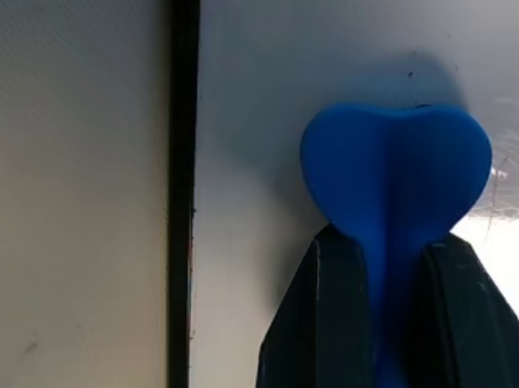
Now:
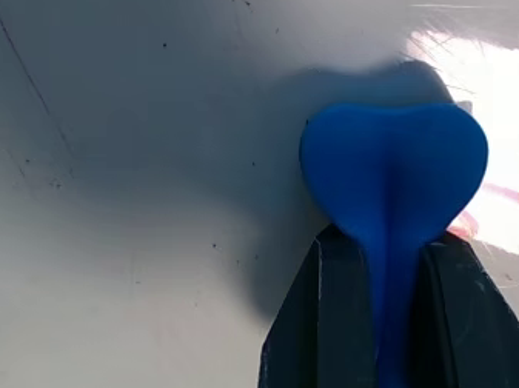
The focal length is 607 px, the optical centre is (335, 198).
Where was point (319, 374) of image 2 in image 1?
on the gripper
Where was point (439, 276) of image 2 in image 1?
on the gripper
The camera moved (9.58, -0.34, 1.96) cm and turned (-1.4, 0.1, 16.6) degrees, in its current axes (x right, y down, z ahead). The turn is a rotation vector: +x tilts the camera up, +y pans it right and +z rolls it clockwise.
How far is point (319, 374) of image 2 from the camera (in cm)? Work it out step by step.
Match in image 1: it moves with the camera, so can't triangulate
Depth ≈ 8.0 cm
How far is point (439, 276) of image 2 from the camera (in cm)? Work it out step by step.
Match in image 1: it moves with the camera, so can't triangulate
Depth ≈ 10.0 cm
